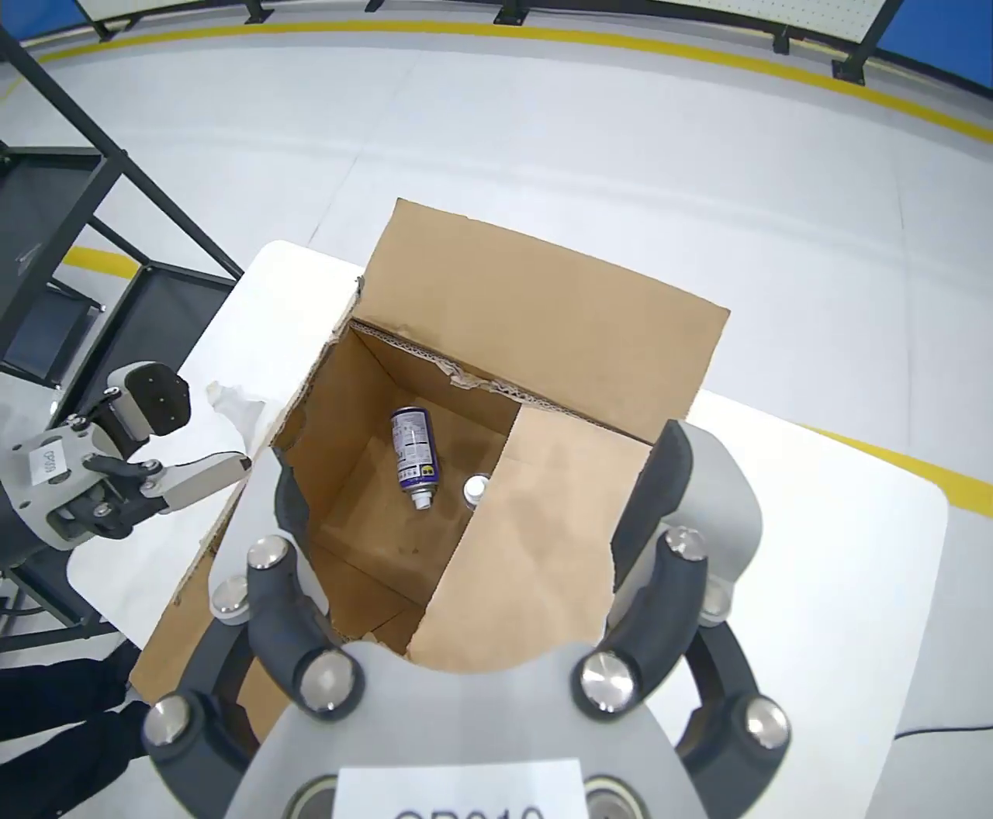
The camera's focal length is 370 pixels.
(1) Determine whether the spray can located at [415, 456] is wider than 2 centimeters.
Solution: Yes.
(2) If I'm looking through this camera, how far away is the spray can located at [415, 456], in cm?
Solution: 42.6 centimeters.
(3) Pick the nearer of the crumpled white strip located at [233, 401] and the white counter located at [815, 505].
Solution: The white counter.
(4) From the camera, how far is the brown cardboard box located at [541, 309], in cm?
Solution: 31.8 centimeters.
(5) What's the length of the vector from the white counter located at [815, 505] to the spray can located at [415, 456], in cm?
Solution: 45.7 centimeters.
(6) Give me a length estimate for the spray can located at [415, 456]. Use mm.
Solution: 121 millimeters.
